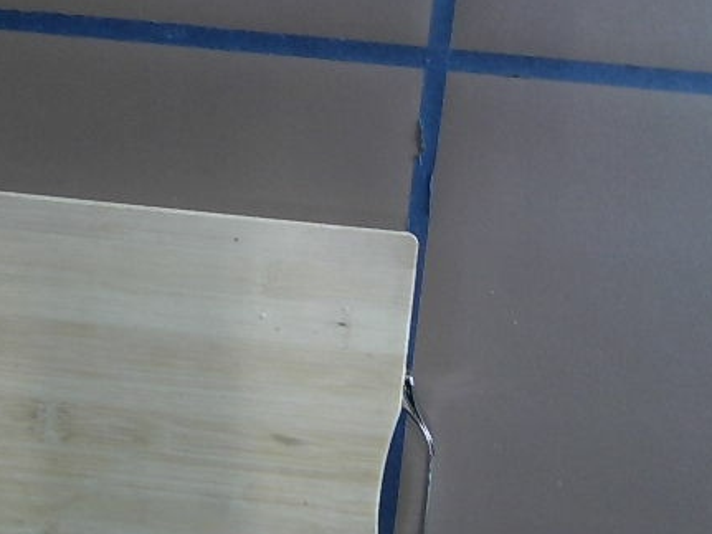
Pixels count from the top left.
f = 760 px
### If I'm looking through this camera, how far away is the spot at pixel <658, 495>?
[A] 14.6 in [B] 30.4 in
[A] 14.6 in

### Work out how far the spot at pixel <147, 473> is from the camera's viewpoint.
[A] 13.5 in [B] 6.7 in
[A] 13.5 in

### Determine the distance from the spot at pixel <232, 14> to the spot at pixel <658, 495>.
[A] 11.8 in [B] 6.5 in
[A] 11.8 in

